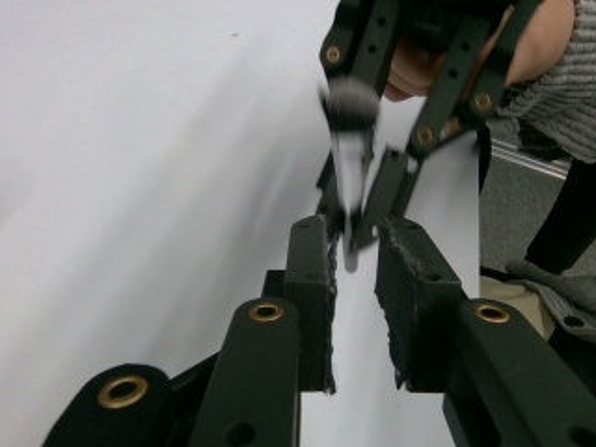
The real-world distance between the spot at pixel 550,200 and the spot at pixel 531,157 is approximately 177 mm.
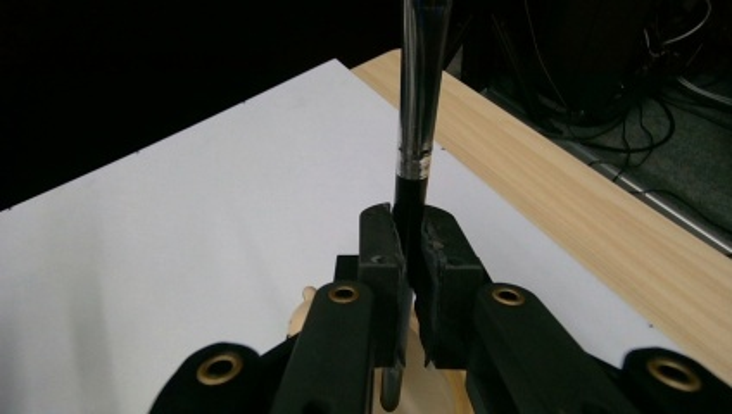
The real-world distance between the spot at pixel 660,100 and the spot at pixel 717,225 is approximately 501 mm.
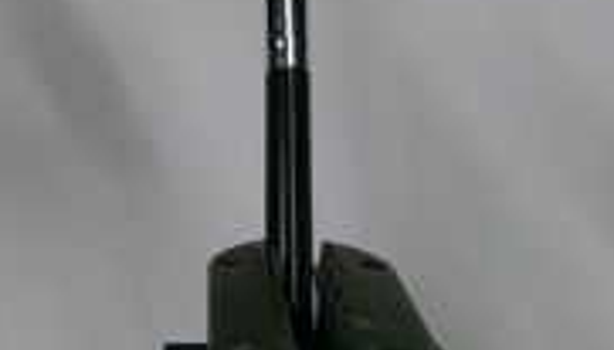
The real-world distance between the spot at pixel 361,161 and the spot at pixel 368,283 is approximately 120 mm.
